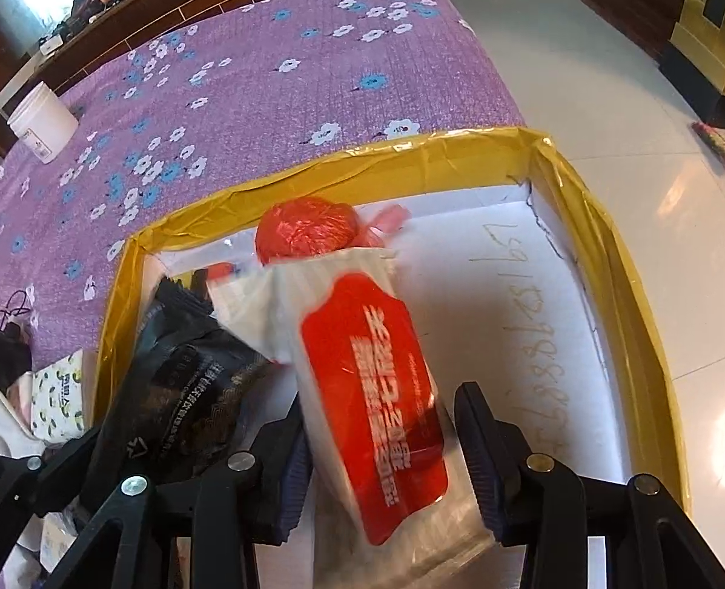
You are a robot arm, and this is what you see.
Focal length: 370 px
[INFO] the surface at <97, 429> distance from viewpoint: 0.113m
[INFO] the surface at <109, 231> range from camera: 0.256m
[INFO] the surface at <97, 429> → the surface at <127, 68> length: 0.579m
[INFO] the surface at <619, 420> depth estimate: 0.113m
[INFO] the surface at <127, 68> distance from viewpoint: 0.421m
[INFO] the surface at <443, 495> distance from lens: 0.105m
